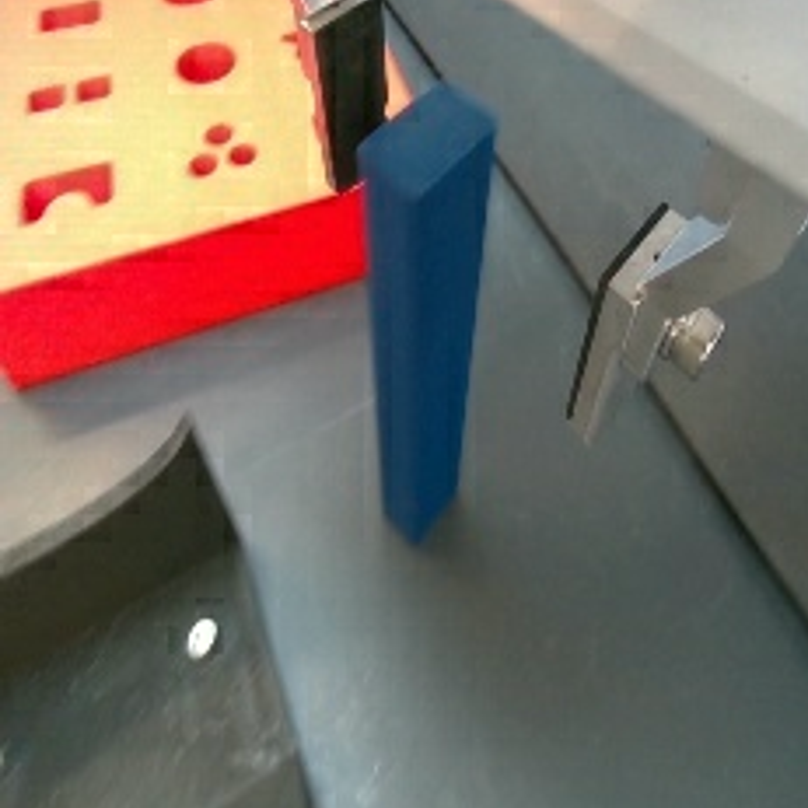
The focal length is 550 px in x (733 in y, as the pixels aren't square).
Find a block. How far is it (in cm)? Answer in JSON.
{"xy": [428, 169], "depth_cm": 13.0}
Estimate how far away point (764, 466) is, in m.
0.25
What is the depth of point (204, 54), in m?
0.34
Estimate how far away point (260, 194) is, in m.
0.27
